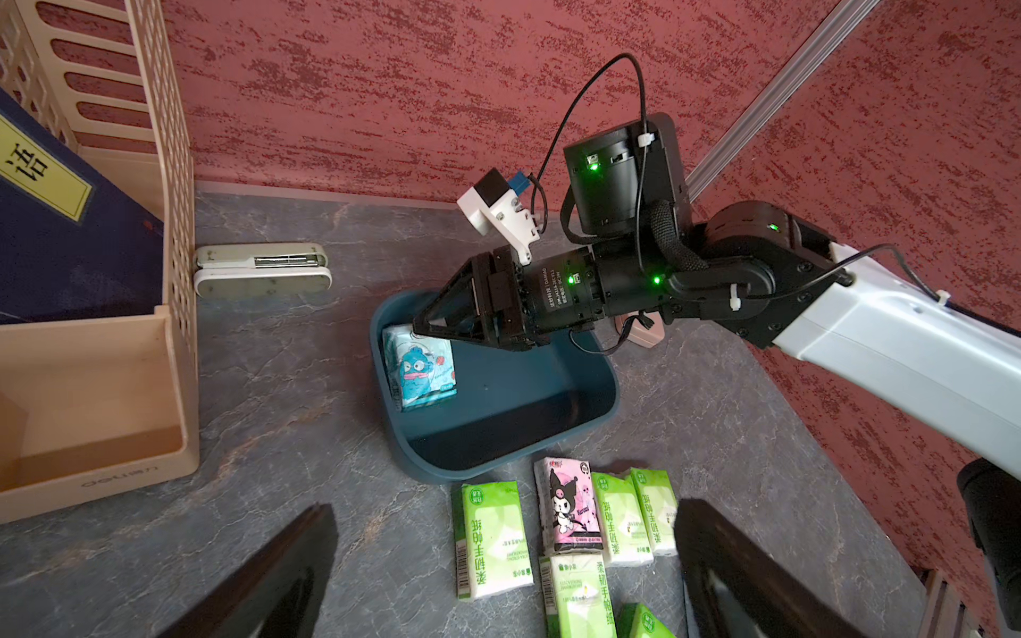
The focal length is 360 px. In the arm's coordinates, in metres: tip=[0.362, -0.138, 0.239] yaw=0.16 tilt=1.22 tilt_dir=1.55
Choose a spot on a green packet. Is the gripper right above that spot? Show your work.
Green packet: pixel (494, 561)
Spot straight below the gripper: (370, 597)
Error right in the image: about 0.083 m
Error up in the image: about 0.022 m
Image right, in the arm's axes = (cos(yaw), sin(yaw)) = (cos(0.16), sin(0.16)) = (0.987, 0.159)
Image up, in the arm's axes = (-sin(yaw), cos(yaw)) = (-0.159, 0.987)
Move = error right * image right + error up * image up = 0.083 * (0.987, 0.159) + 0.022 * (-0.159, 0.987) = (0.078, 0.035) m
New position = tip + move = (0.362, -0.138) + (0.078, 0.035) = (0.440, -0.103) m
Distance to move = sqrt(0.078^2 + 0.035^2) = 0.085 m
Lined up (within 0.02 m)? 0.085 >= 0.02, so no
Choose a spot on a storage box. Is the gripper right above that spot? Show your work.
Storage box: pixel (108, 391)
Spot straight below the gripper: (370, 597)
Error right in the image: about -0.193 m
Error up in the image: about 0.094 m
Image right, in the arm's axes = (cos(yaw), sin(yaw)) = (cos(0.16), sin(0.16)) = (0.987, 0.159)
Image up, in the arm's axes = (-sin(yaw), cos(yaw)) = (-0.159, 0.987)
Move = error right * image right + error up * image up = -0.193 * (0.987, 0.159) + 0.094 * (-0.159, 0.987) = (-0.205, 0.062) m
New position = tip + move = (0.362, -0.138) + (-0.205, 0.062) = (0.157, -0.076) m
Distance to move = sqrt((-0.205)^2 + 0.062^2) = 0.214 m
Lined up (within 0.02 m)? 0.214 >= 0.02, so no
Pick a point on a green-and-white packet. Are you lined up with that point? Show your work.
Green-and-white packet: pixel (622, 521)
Spot straight below the gripper: (370, 597)
Error right in the image: about 0.213 m
Error up in the image: about 0.059 m
Image right, in the arm's axes = (cos(yaw), sin(yaw)) = (cos(0.16), sin(0.16)) = (0.987, 0.159)
Image up, in the arm's axes = (-sin(yaw), cos(yaw)) = (-0.159, 0.987)
Move = error right * image right + error up * image up = 0.213 * (0.987, 0.159) + 0.059 * (-0.159, 0.987) = (0.201, 0.092) m
New position = tip + move = (0.362, -0.138) + (0.201, 0.092) = (0.563, -0.046) m
Distance to move = sqrt(0.201^2 + 0.092^2) = 0.221 m
Lined up (within 0.02 m)? 0.221 >= 0.02, so no
